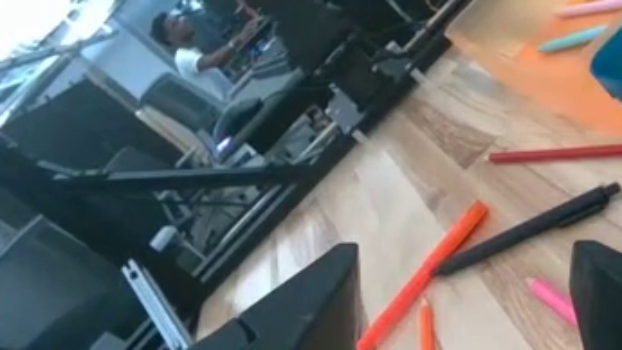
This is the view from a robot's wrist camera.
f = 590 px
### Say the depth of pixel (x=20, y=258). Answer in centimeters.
183.3 centimeters

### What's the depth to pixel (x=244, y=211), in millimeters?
883 millimeters

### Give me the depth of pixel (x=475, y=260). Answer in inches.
14.9 inches

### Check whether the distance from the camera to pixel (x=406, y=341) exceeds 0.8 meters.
No

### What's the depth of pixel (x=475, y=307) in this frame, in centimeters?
35.2 centimeters

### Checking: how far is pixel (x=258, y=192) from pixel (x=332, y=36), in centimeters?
26.8 centimeters

